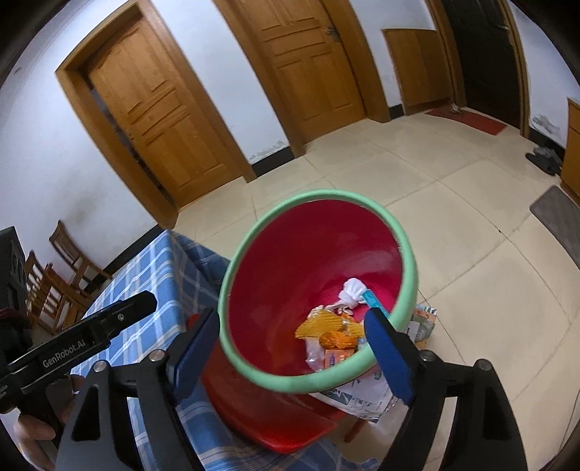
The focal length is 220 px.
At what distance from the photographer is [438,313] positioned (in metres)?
0.585

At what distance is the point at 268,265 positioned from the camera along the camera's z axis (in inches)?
13.79

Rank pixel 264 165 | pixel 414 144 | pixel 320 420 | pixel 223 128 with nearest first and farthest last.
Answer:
pixel 320 420
pixel 414 144
pixel 223 128
pixel 264 165

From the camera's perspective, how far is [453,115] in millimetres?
1374

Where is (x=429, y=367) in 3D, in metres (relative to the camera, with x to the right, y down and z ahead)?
(0.052, 0.044, 0.064)

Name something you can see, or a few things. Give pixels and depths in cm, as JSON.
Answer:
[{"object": "red stool", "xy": [268, 416], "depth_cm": 22.0}]

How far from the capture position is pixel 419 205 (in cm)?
91.0

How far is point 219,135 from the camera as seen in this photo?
4.766ft

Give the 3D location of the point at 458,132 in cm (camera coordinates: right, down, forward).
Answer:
(129.7, -92.4, 117.4)

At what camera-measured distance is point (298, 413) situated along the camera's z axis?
10.12 inches

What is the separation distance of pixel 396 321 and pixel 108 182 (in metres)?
2.125

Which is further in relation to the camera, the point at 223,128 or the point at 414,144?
the point at 223,128

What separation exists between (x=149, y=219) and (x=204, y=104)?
111.9cm

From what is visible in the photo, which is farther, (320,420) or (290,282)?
(290,282)

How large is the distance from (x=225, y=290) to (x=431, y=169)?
1281 mm

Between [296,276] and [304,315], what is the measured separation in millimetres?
94

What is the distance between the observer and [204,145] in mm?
1658

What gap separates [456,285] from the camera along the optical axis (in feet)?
2.009
